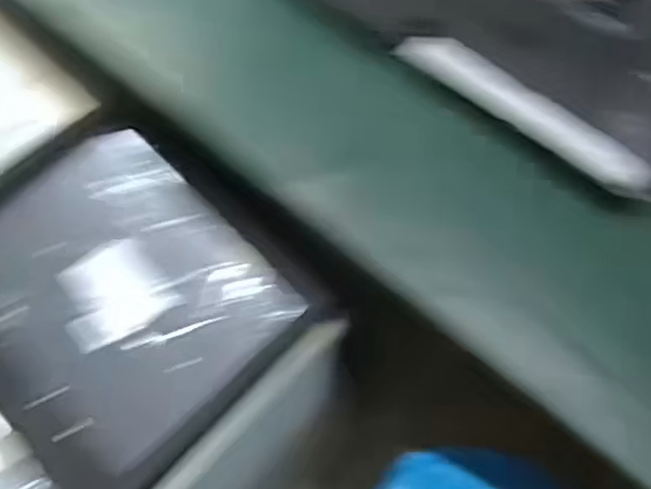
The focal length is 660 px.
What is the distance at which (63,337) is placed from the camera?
0.530 metres

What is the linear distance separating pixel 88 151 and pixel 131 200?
0.068 m

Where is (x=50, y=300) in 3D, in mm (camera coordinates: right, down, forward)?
(-212, 41, 545)

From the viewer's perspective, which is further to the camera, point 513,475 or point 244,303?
point 513,475

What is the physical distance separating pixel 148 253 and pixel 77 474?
16.7 cm

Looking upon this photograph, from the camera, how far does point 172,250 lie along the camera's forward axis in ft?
1.829

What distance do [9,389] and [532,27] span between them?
1.487 feet

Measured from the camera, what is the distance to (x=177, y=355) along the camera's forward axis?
0.516m

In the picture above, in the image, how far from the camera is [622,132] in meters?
0.407

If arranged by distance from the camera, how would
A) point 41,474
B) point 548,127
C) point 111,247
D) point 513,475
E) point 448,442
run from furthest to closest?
1. point 448,442
2. point 513,475
3. point 111,247
4. point 41,474
5. point 548,127

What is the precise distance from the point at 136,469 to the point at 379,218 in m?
0.236

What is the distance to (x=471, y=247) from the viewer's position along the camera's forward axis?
461mm

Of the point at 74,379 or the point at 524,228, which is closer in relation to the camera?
the point at 524,228

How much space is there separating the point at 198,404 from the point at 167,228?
15.2 cm

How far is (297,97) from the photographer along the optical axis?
19.51 inches

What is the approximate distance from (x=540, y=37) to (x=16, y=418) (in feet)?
1.486

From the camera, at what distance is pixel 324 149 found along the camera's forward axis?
1.610 feet

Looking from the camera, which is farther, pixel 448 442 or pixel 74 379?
pixel 448 442

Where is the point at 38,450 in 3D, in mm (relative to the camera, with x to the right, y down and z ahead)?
(-194, 138, 490)

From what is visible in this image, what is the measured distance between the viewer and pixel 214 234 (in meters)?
0.560

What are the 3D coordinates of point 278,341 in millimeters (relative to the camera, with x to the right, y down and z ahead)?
(-35, 72, 520)

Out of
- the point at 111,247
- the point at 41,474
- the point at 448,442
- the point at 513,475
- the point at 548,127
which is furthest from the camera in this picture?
the point at 448,442

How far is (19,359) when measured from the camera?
1.719 ft
